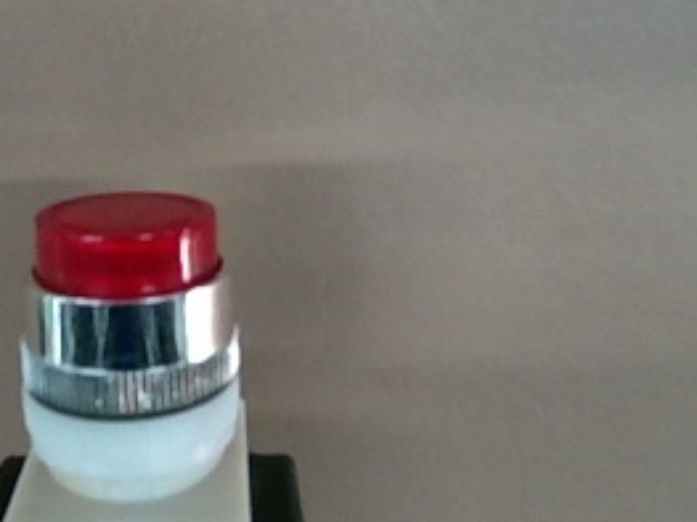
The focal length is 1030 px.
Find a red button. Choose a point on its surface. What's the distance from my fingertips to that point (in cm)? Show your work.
Where the fingertips would meet: at (148, 516), depth: about 16.4 cm
Red button: at (112, 247), depth: about 12.7 cm
Ahead = object depth - fingertip depth = 12.7 - 16.4 = -3.7 cm
Right of the fingertips: about -0.2 cm
Down from the fingertips: about -4.7 cm
Total distance = sqrt(ahead^2 + right^2 + down^2) = sqrt((-3.7)^2 + (-0.2)^2 + (-4.7)^2) = 6.0 cm
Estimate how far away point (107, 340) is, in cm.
12.6
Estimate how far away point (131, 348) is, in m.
0.126
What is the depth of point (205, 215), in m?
0.136
